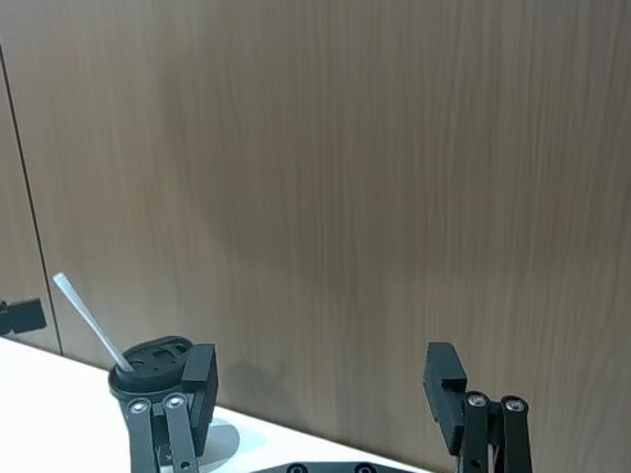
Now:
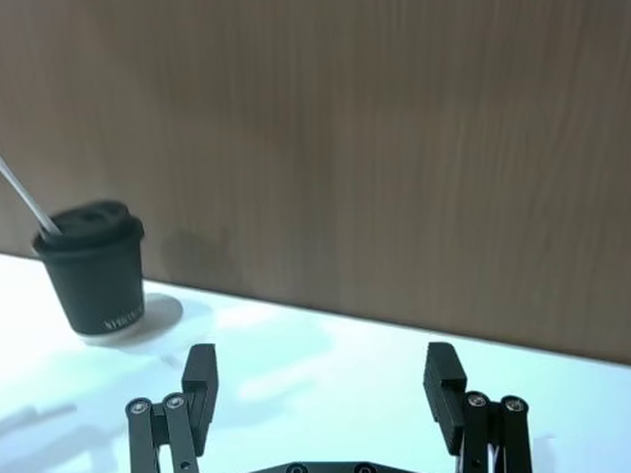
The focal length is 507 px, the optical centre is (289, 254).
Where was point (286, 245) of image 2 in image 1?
[339, 385]
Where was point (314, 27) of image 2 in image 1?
[367, 197]
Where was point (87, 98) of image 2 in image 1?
[166, 239]
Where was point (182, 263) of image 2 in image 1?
[242, 390]
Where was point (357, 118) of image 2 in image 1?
[406, 278]
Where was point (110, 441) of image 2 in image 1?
out of view
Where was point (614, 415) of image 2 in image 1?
out of view
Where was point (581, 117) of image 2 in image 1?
[628, 295]
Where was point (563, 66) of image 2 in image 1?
[606, 247]
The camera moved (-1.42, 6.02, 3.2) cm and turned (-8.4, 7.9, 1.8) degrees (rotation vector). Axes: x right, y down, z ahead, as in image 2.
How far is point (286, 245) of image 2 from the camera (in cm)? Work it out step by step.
Match in image 1: (339, 385)
Lens distortion: small
Without the rotation = (339, 385) rotated by (8.4, -7.9, -1.8) degrees = (271, 307)
Shift in y = 307 - 245 = 62 px
Pixels from centre = 307 - 254 = 53 px
Depth = (focal length * move down - pixels from centre * move ahead) / shift = (507 * 6.02 - 53 * 3.2) / 62 = (3052.14 - 169.6) / 62 = 2882.54 / 62 = 46.5 cm
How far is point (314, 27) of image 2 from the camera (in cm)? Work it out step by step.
Match in image 1: (367, 197)
Lens distortion: small
Without the rotation = (367, 197) rotated by (8.4, -7.9, -1.8) degrees = (295, 120)
Shift in y = 120 - 27 = 93 px
Pixels from centre = 120 - 254 = -134 px
Depth = (focal length * move down - pixels from centre * move ahead) / shift = (507 * 6.02 - (-134) * 3.2) / 93 = (3052.14 - (-428.8)) / 93 = 3480.94 / 93 = 37.4 cm
